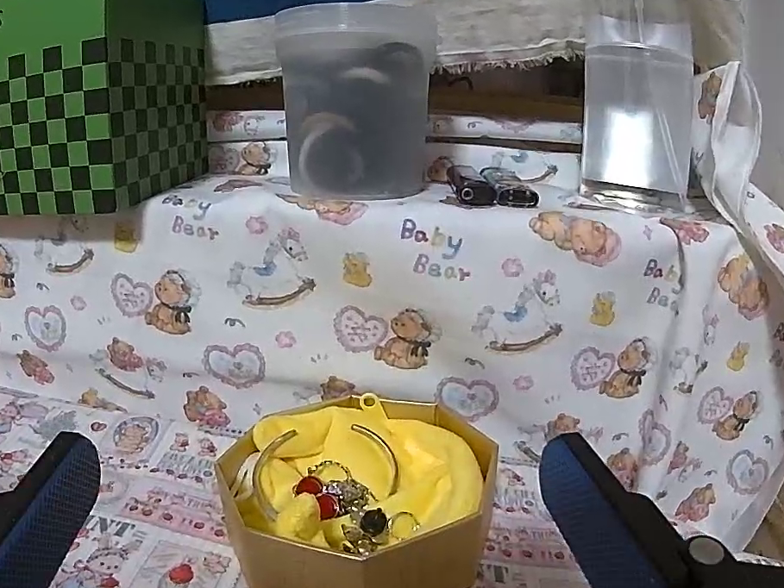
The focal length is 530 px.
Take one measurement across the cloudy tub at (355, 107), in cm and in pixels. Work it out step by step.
Actual size ≈ 8.0 cm
Edges: (284, 101), (428, 101)
Apparent size = 428 - 284 = 144 px
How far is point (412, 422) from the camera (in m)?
0.26
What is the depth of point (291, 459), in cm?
25.9
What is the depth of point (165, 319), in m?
0.30
